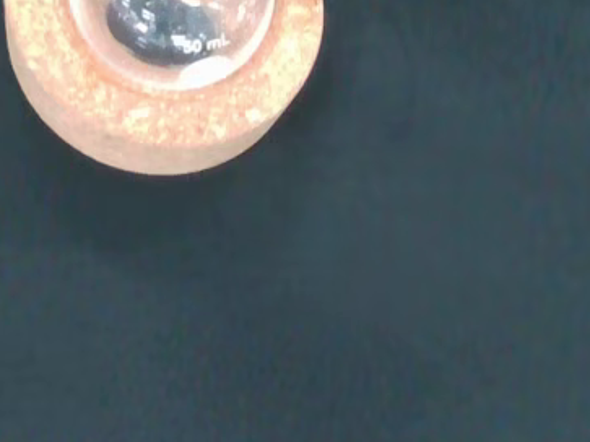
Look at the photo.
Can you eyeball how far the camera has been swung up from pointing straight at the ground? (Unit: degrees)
19

